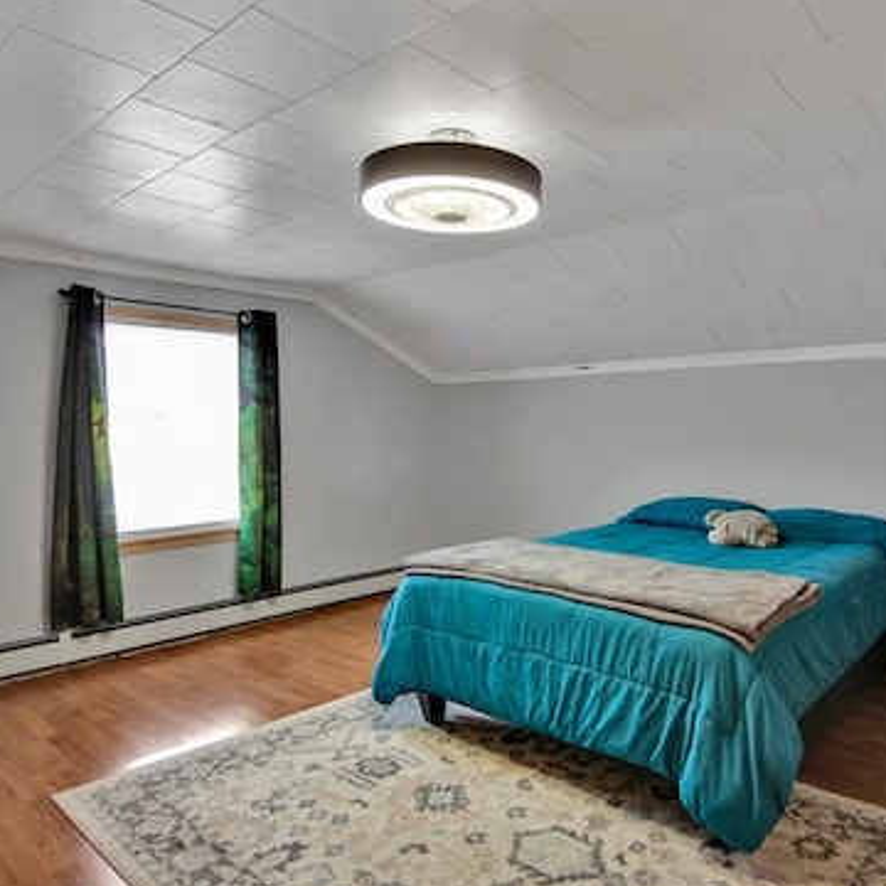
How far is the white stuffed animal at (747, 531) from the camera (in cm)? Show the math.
Endpoints: (707, 531), (779, 531)
Physical size: about 37.6 cm
Size in pixels = 779 - 707 = 72 px
Focal length: about 700 px
Depth = focal length * physical size / size in pixels = 700 * 37.6 / 72 = 365.6 cm
